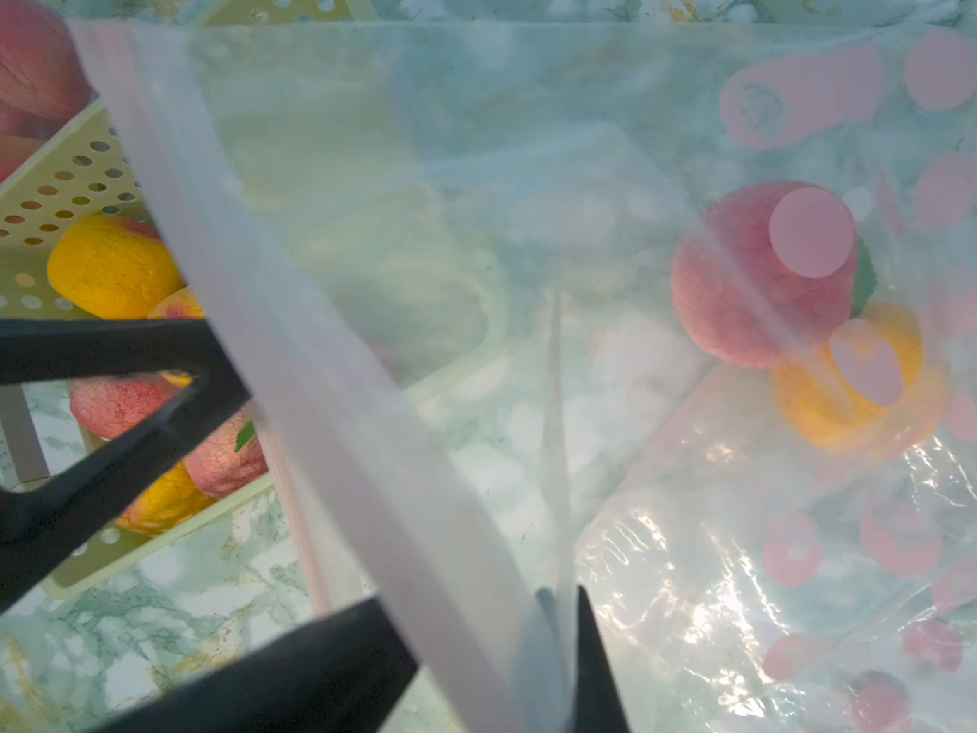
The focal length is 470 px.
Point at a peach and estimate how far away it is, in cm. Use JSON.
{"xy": [10, 45], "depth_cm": 27.6}
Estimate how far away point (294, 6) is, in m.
0.253
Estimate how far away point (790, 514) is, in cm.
24.4
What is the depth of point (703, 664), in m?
0.251
